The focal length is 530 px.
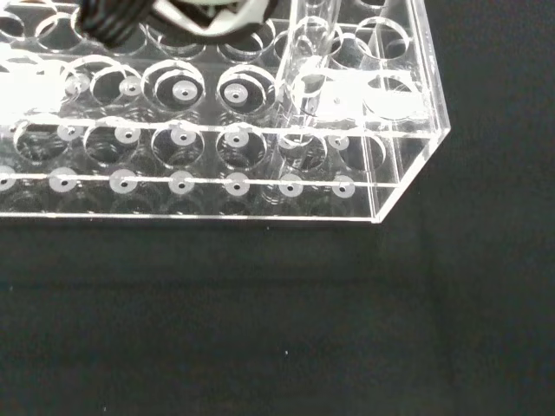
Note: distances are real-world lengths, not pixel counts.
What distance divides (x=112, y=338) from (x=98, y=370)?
0.48 inches

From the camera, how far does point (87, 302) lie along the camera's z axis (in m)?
0.208

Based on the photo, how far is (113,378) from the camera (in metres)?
0.197

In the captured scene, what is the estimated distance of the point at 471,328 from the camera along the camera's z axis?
0.739 ft

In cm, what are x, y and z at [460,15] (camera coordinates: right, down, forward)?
(10.3, -11.1, 30.5)

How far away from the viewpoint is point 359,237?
0.236m

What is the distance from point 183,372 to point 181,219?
0.063 metres

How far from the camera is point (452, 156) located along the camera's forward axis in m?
0.262

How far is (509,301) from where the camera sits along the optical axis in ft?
0.764

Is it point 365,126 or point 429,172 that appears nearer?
point 365,126

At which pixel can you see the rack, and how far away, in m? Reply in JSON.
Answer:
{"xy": [217, 156], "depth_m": 0.205}

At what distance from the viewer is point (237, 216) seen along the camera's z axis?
23.1cm

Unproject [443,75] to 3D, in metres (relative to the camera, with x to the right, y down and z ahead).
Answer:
(0.087, -0.071, 0.283)

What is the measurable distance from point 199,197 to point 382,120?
0.090 meters

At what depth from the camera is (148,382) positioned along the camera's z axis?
0.650 feet

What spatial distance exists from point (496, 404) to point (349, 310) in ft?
0.222

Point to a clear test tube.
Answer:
[298,82]

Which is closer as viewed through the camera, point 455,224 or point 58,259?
point 58,259

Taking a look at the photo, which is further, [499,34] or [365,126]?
[499,34]
